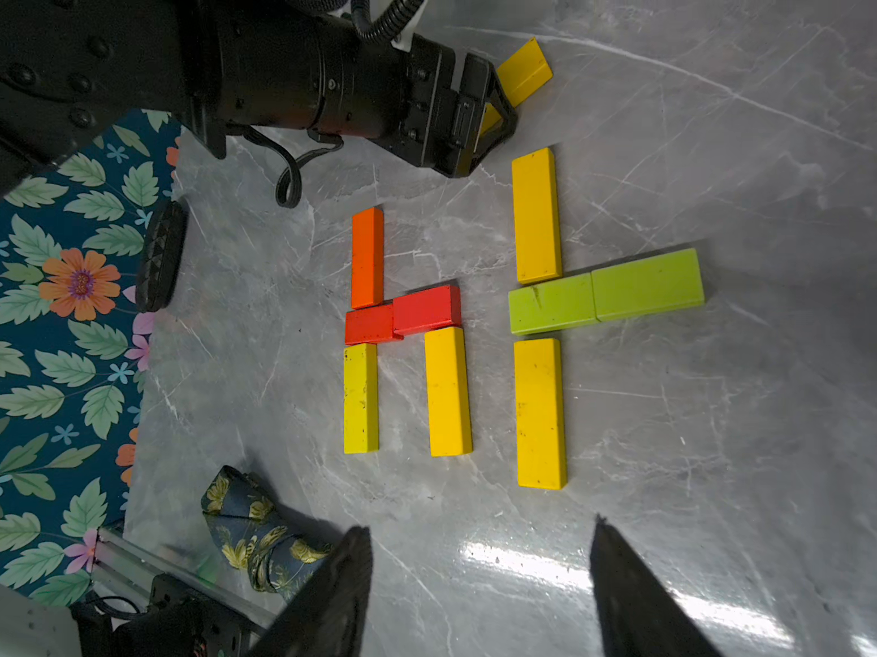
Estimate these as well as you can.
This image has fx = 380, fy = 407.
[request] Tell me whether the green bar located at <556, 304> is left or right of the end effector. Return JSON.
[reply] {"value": "right"}
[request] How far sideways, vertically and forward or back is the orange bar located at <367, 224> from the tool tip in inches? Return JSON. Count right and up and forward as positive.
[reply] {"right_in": -3.8, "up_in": 0.4, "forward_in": 11.9}
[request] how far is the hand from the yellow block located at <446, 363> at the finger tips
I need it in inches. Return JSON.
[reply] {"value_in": 7.9}
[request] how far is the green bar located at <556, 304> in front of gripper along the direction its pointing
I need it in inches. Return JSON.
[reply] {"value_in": 6.8}
